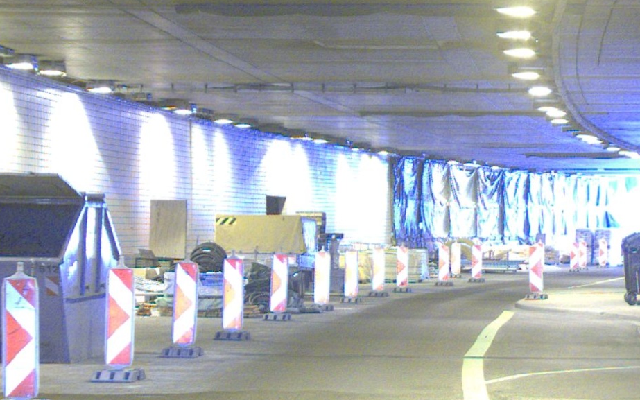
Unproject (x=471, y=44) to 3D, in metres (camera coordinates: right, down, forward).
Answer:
(2.30, -2.36, 36.25)

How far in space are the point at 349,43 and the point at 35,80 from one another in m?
7.53

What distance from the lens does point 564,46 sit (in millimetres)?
36174

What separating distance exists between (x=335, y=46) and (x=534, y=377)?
481 inches

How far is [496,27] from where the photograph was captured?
109ft

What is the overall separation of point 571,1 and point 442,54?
31.2 ft

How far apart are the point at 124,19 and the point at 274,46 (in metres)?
5.01

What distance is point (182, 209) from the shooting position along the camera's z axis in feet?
172

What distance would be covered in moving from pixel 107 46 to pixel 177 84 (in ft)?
33.0

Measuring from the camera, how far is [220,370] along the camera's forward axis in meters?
26.5

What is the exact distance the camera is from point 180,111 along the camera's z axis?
54474 millimetres

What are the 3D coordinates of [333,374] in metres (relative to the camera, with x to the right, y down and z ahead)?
(0.15, 1.91, 26.11)

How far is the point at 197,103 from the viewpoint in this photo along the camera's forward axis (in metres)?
52.8

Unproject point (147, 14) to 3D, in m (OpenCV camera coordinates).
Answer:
(-2.31, -2.46, 31.88)

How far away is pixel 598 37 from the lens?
3488 cm

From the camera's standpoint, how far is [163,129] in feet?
173

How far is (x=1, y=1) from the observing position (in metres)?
30.6
